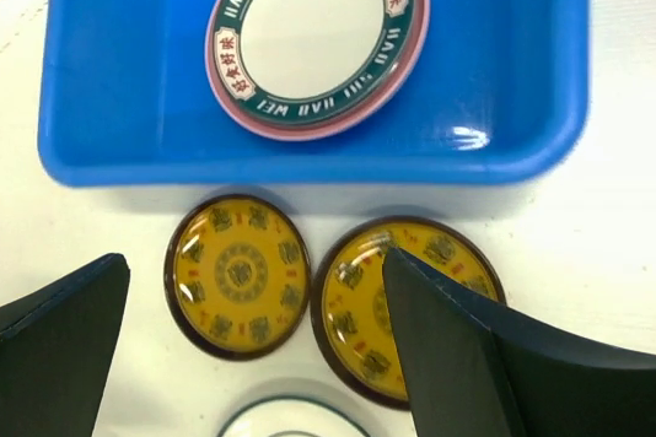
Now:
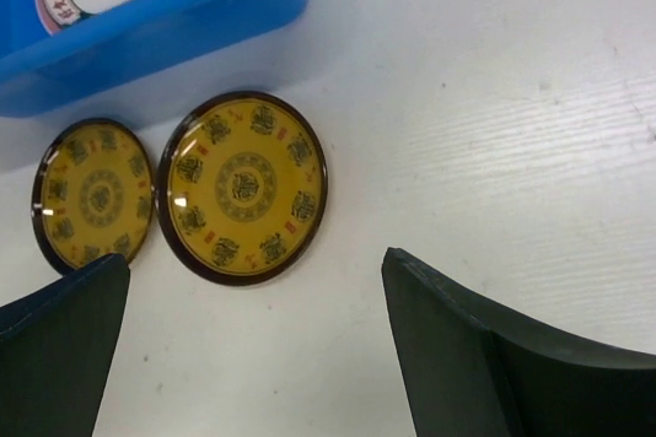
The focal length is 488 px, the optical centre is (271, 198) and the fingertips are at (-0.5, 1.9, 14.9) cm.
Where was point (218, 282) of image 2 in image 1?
[364, 395]
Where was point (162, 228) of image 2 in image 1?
[313, 326]
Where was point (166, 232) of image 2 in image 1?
[316, 331]
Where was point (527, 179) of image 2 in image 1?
out of view
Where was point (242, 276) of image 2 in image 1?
[392, 398]
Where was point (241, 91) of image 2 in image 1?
[422, 217]
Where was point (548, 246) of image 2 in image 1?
out of view
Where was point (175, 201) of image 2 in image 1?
[328, 302]
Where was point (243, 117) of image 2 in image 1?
[418, 240]
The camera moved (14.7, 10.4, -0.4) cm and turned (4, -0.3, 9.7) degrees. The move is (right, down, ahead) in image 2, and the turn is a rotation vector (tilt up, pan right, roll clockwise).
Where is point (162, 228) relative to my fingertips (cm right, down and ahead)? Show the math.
Match in image 1: (313, 326)
Lens distortion: small
Corrected for the turn = (313, 326) rotated by (-4, 0.3, -9.7) degrees = (341, 354)
Parallax in x = 341 - 162 = 179 px
Pixels from centre = 341 - 271 = 70 px
Depth = (focal length * move right - pixels from centre * move ahead) / parallax = (488 * 14.7 - 70 * (-0.4)) / 179 = (7173.6 - (-28)) / 179 = 7201.6 / 179 = 40.2 cm
Right of the camera = (x - centre x) * depth / focal length = (162 - 271) * 40.2 / 488 = -9.0 cm
Down from the camera = (y - centre y) * depth / focal length = (228 - 198) * 40.2 / 488 = 2.5 cm
From the fingertips = (right, down, depth) - fingertips = (-9.0, 2.5, 40.2) - (-0.5, 1.9, 14.9) = (-8.5, 0.6, 25.3) cm
Between the fingers? no
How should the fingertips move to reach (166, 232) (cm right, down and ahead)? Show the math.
Match in image 1: (316, 331)
Lens distortion: small
Corrected for the turn = (316, 331) rotated by (-4, 0.3, -9.7) degrees = (345, 358)
Parallax in x = 345 - 166 = 179 px
Pixels from centre = 345 - 271 = 74 px
Depth = (focal length * move right - pixels from centre * move ahead) / parallax = (488 * 14.7 - 74 * (-0.4)) / 179 = (7173.6 - (-29.6)) / 179 = 7203.2 / 179 = 40.2 cm
Right of the camera = (x - centre x) * depth / focal length = (166 - 271) * 40.2 / 488 = -8.6 cm
Down from the camera = (y - centre y) * depth / focal length = (232 - 198) * 40.2 / 488 = 2.8 cm
From the fingertips = (right, down, depth) - fingertips = (-8.6, 2.8, 40.2) - (-0.5, 1.9, 14.9) = (-8.1, 0.9, 25.3) cm
Between the fingers? no
